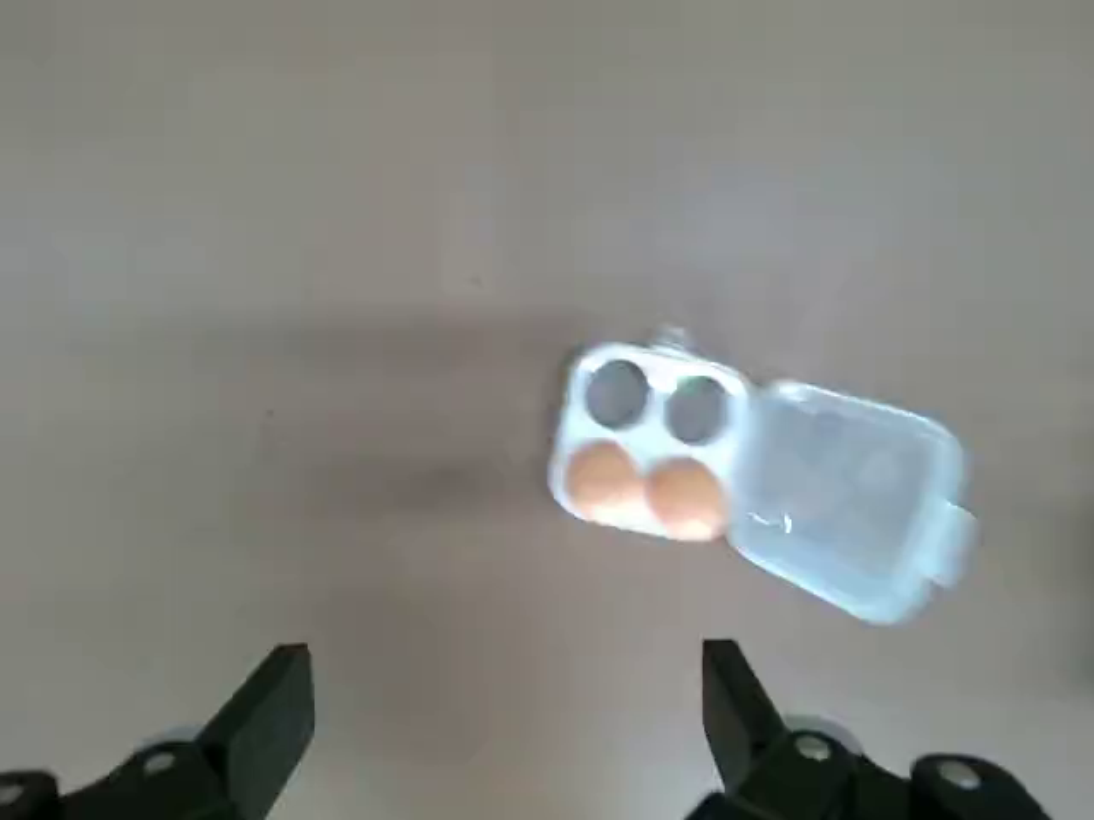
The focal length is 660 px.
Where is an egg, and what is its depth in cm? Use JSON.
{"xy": [686, 496], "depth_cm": 36.0}
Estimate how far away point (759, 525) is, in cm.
37.6
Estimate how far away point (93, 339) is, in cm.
40.4
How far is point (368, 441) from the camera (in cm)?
40.6
